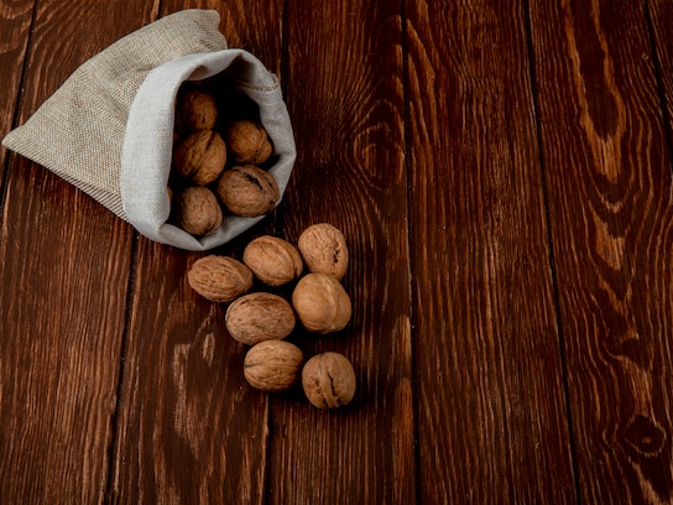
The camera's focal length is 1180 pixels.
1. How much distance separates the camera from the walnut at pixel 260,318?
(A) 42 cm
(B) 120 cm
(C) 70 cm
(C)
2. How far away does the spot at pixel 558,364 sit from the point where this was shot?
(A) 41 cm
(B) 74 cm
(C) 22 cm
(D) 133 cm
(B)
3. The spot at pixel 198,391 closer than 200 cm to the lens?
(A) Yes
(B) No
(A)
